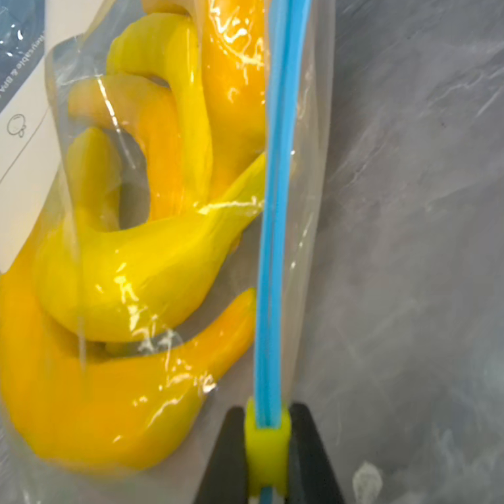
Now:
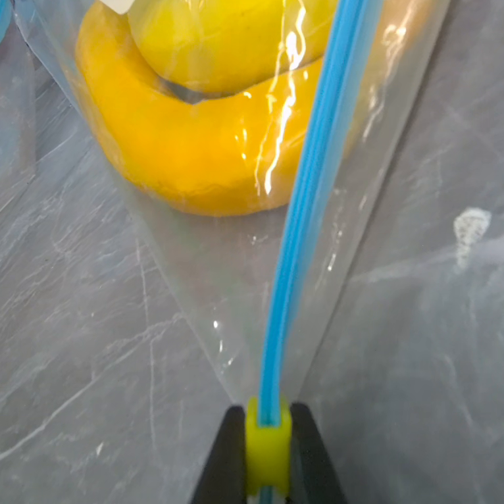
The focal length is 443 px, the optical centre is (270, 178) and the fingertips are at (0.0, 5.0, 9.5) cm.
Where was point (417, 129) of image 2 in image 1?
[318, 361]
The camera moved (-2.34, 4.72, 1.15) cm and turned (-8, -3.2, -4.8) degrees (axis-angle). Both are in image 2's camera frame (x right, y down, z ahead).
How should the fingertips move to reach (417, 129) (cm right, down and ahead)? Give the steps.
Same point in image 1: (318, 361)
Lens distortion: small, but non-square pixels can throw off triangulation
Depth by eye ≈ 12.7 cm
Right of the camera = (x - centre x) × depth / focal length = (417 - 270) × 12.7 / 443 = 4.2 cm
Down from the camera = (y - centre y) × depth / focal length = (129 - 178) × 12.7 / 443 = -1.4 cm
Offset = (right, down, depth) - fingertips = (4.2, -1.4, 12.7) - (0.0, 5.0, 9.5) = (4.2, -6.4, 3.2) cm
Would closing now pinch that exact spot? no
